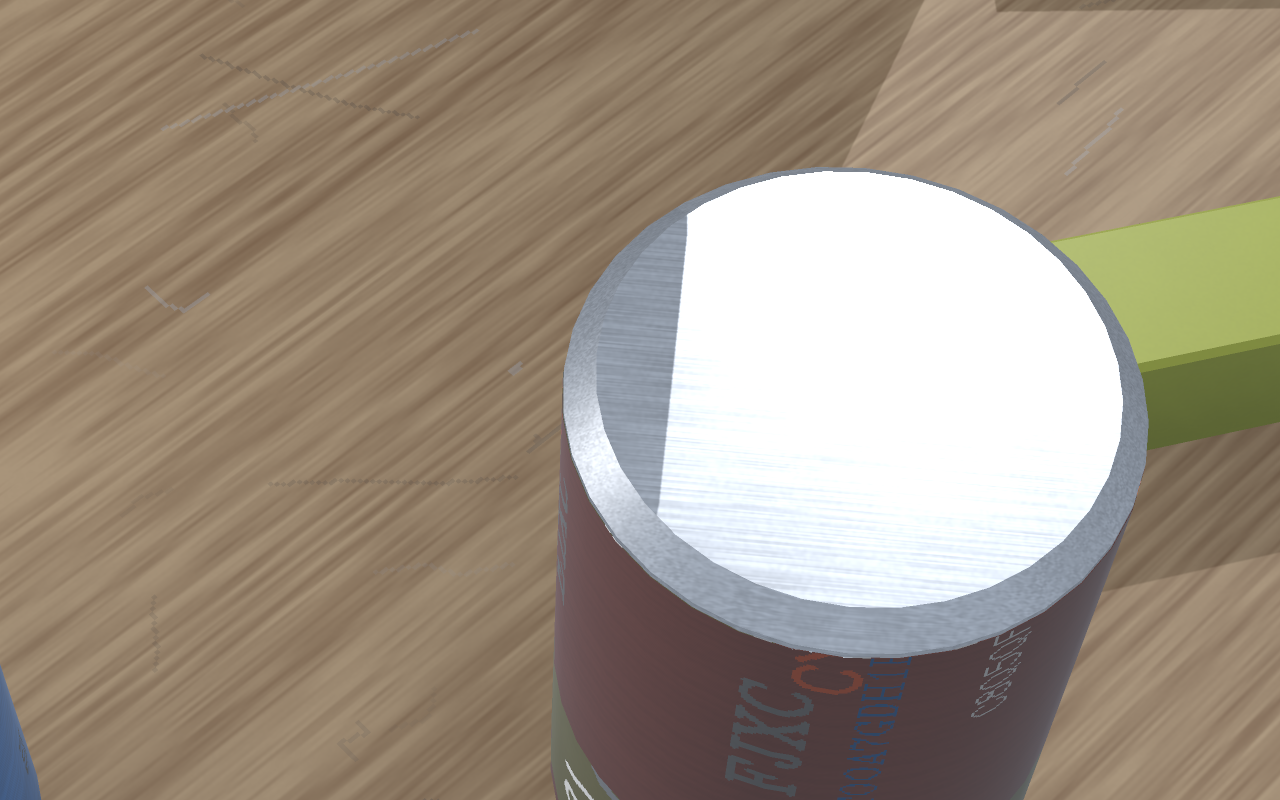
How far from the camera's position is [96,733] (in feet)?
1.374

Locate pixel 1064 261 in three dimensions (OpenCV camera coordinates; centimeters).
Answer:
(5.5, -1.8, 34.2)

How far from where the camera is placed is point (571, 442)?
327 mm

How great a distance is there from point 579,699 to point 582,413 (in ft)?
0.184

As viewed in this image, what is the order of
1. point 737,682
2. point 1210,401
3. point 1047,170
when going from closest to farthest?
point 737,682
point 1210,401
point 1047,170

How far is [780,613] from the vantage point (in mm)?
312

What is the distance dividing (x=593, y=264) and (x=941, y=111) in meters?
0.076

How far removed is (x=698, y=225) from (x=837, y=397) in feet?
0.103

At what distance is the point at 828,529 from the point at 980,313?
0.039m

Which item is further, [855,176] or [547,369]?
[547,369]

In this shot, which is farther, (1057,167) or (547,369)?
(1057,167)

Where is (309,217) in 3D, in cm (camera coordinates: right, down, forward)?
(-6.0, -3.3, 47.8)

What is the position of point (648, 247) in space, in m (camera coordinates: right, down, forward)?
(0.001, -0.020, 0.339)

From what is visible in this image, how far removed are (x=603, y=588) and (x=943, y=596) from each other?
0.046 m

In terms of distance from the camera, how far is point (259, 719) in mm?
421

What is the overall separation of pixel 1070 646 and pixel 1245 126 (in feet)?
0.622

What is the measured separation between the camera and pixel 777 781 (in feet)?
1.123

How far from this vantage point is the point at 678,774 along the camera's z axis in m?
0.352

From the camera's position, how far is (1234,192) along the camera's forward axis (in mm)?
491

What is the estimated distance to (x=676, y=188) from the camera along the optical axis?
48.5 centimetres

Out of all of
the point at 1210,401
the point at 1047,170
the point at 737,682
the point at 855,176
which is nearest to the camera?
the point at 737,682

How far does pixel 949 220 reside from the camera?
0.344m

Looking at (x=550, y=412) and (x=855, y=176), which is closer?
(x=855, y=176)
